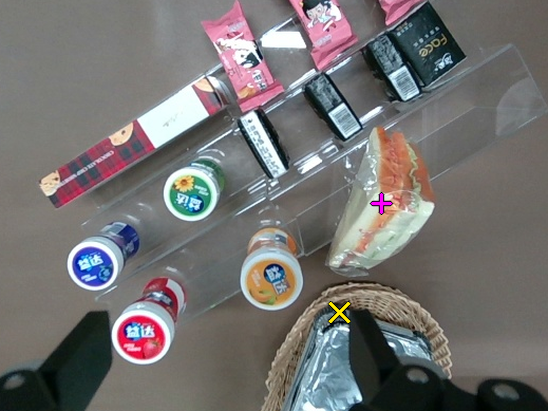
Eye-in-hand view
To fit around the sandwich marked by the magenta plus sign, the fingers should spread 6.8cm.
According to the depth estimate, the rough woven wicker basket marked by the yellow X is 52.8cm from the camera.
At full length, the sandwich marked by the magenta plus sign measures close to 13.4cm.
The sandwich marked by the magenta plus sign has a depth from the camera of 32.5cm.
